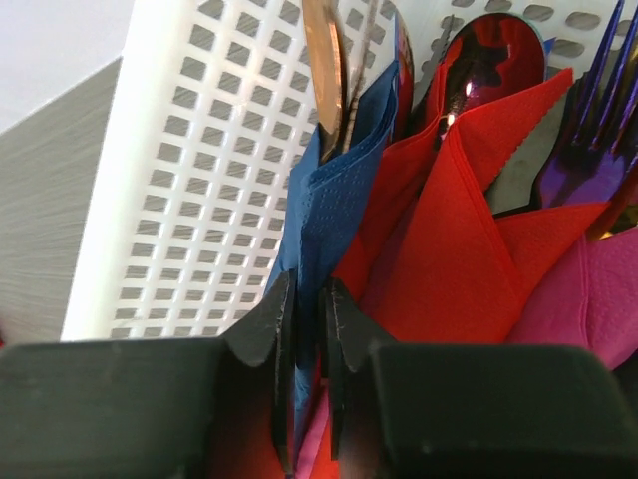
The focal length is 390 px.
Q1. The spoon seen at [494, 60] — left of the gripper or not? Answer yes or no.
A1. No

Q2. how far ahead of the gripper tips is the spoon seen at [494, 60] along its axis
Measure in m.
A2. 0.044

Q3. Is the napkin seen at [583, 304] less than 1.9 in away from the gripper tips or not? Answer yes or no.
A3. No

